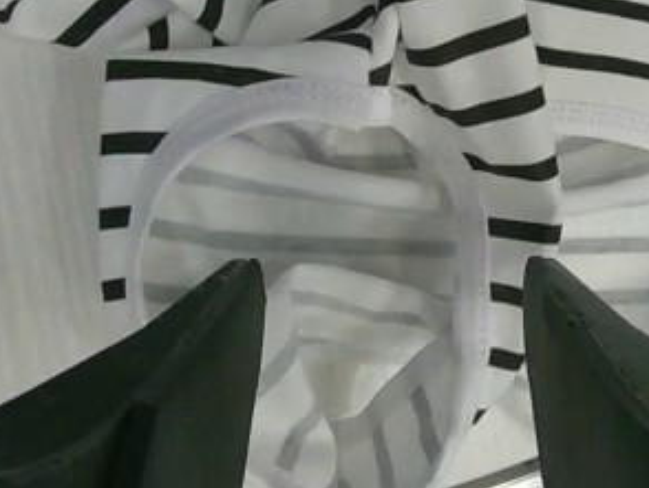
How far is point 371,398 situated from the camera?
0.27 metres

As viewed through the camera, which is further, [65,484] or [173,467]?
[173,467]

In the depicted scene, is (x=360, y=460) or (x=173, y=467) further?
(x=360, y=460)

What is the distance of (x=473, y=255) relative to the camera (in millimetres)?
234

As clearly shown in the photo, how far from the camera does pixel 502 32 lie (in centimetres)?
21.0

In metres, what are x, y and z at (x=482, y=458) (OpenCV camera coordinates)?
(0.054, 0.072, 0.295)

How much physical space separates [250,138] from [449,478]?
13.2cm

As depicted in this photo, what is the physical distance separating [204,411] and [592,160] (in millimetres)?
214

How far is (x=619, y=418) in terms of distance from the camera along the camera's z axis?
0.09 m

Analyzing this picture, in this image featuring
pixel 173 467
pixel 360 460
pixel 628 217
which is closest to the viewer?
pixel 173 467

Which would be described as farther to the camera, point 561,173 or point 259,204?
point 561,173

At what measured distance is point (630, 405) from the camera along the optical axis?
8.6 cm

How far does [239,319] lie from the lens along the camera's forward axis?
0.424ft

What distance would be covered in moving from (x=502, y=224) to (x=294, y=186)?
6.7 cm

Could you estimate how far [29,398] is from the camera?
0.09 m

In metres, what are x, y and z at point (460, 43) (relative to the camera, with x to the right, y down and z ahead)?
(0.034, -0.050, 0.212)

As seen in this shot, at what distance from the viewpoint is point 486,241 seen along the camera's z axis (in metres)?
0.23

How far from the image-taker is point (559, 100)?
0.877ft

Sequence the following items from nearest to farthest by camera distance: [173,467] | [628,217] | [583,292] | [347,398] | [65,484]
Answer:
[65,484], [173,467], [583,292], [347,398], [628,217]

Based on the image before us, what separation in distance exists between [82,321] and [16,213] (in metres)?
0.04

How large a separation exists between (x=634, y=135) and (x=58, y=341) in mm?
191

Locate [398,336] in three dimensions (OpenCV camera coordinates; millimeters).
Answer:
(23, 28, 266)

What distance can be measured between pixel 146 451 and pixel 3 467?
0.02 metres
